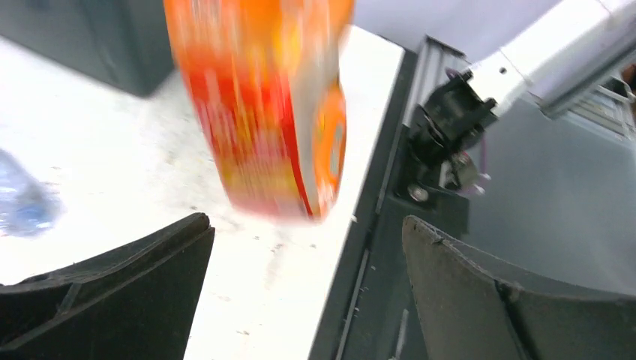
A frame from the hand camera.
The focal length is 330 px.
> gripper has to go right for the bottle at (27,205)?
No.
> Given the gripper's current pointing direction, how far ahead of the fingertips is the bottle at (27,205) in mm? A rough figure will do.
119 mm.
